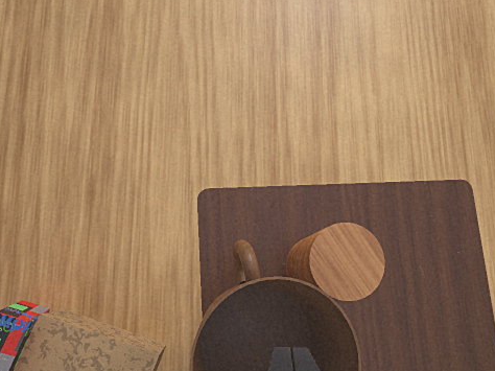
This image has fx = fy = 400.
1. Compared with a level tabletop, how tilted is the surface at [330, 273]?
0°
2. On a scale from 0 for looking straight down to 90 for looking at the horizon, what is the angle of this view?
15°
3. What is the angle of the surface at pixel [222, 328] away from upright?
90°
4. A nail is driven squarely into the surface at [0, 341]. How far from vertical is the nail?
12°
